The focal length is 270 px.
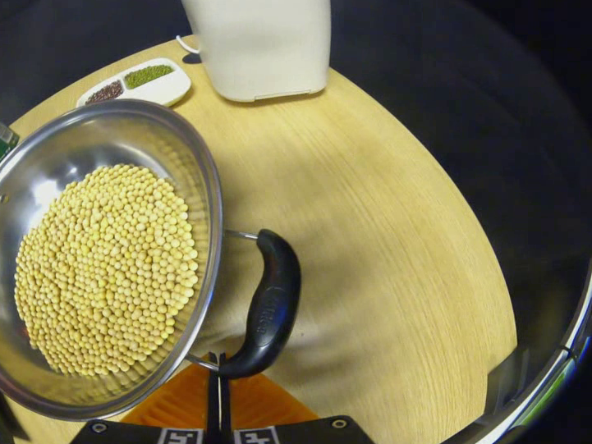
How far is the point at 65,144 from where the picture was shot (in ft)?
0.527

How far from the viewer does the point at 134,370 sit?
0.119 meters

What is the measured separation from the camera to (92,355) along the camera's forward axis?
0.393 feet

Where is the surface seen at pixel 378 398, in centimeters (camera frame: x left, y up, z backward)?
(-7.3, -13.5, -14.2)

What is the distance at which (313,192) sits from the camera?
21.0cm

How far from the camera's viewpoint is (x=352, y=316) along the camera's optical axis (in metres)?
0.168

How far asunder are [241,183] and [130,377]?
0.606ft

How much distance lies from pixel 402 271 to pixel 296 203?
3.97 inches

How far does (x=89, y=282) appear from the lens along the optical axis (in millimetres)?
149

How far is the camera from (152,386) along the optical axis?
8.1 centimetres

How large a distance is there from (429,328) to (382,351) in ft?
0.144

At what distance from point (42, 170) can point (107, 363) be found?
0.213m

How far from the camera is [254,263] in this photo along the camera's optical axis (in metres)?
0.181

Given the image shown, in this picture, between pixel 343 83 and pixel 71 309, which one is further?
pixel 343 83

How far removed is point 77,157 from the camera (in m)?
0.173

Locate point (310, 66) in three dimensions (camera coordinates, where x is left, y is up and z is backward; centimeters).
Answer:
(-2.9, 17.2, -21.8)

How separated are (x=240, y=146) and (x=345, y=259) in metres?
0.142

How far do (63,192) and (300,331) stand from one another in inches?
9.81

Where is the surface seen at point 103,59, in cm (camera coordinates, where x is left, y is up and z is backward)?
(35.5, 41.7, -34.1)

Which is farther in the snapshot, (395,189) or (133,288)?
(395,189)

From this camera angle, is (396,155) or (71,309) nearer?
(71,309)
